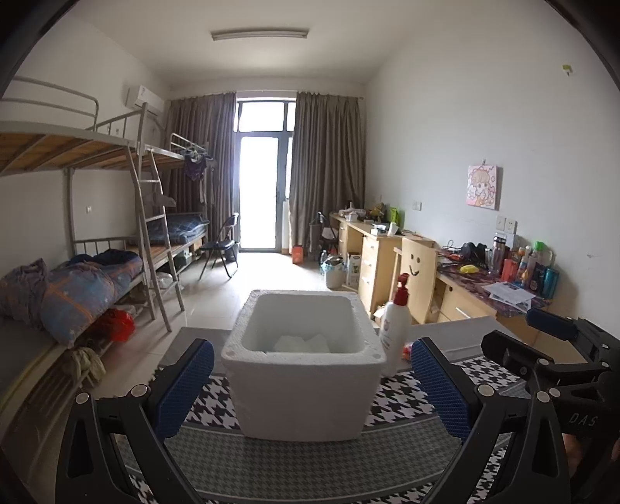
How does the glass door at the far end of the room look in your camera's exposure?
The door is overexposed, with bright daylight washing out the view through the glass.
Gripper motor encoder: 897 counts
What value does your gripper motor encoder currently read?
897 counts
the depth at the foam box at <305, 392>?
0.8 ft
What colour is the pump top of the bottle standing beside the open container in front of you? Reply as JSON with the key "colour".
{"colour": "red"}
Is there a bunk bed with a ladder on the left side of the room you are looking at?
Yes, there is.
